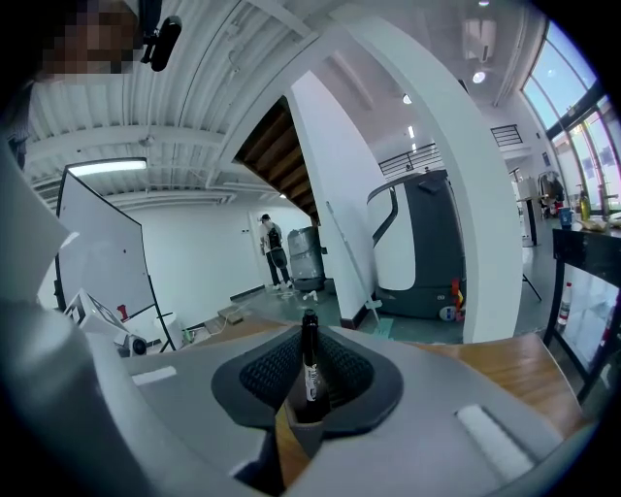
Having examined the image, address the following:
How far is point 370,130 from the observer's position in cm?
437.4

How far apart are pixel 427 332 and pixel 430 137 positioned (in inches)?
260.72

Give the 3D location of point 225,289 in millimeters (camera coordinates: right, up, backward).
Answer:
(-1817, -845, -2816)

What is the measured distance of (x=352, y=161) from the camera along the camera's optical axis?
5.177 ft

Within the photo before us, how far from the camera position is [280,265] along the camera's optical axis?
106.96 inches

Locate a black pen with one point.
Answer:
(309, 368)

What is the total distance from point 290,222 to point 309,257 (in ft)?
7.44

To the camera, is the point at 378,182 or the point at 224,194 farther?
the point at 224,194

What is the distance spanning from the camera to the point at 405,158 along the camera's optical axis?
14.106 ft

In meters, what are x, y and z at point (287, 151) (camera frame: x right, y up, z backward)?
(-0.360, 1.525, -2.015)

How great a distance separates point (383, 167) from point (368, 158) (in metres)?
3.39

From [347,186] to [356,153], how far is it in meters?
0.96

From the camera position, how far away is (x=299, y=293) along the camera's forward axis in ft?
7.68

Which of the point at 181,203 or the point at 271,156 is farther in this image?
the point at 181,203

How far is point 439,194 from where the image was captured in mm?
704

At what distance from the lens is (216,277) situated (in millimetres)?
2739

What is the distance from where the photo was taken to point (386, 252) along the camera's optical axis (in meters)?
1.05

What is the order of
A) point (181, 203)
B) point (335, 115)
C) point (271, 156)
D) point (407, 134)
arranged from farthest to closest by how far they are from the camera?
point (407, 134)
point (181, 203)
point (271, 156)
point (335, 115)
